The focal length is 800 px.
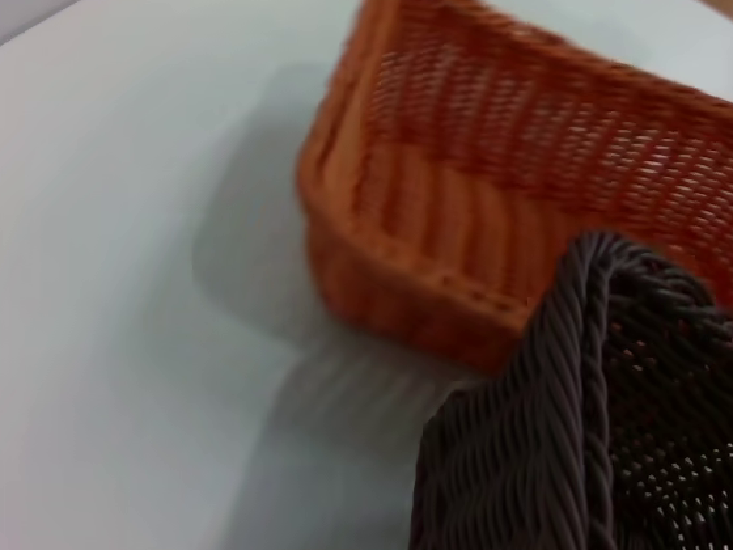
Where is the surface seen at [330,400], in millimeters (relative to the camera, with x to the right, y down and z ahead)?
(-16, 56, 356)

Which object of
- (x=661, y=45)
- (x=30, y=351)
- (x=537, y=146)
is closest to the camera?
(x=30, y=351)

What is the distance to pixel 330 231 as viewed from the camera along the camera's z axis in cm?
31.6

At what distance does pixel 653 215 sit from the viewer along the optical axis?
470 millimetres

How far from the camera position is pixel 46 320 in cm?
33.7

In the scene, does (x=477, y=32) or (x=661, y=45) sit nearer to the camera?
(x=477, y=32)

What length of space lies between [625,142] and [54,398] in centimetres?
32.4

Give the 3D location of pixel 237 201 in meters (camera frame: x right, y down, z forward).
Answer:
(-0.066, -0.038, 0.408)

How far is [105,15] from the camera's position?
45.6 centimetres

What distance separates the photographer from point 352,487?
0.335 m

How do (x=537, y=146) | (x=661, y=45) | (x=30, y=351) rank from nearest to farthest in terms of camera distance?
(x=30, y=351) → (x=537, y=146) → (x=661, y=45)

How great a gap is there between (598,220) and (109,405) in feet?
0.969

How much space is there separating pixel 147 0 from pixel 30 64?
0.296ft

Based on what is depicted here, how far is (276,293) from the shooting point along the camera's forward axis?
381 millimetres

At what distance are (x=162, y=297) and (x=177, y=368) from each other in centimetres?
3.7

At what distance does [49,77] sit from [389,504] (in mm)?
277

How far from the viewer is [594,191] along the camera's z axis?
466mm

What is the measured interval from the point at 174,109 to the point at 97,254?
10.7 centimetres

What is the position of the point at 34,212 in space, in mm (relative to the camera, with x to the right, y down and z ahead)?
(-152, -29, 366)

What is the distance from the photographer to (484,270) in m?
0.423

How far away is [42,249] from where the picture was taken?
1.169 feet

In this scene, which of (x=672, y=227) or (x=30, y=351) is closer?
(x=30, y=351)

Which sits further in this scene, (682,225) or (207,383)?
(682,225)
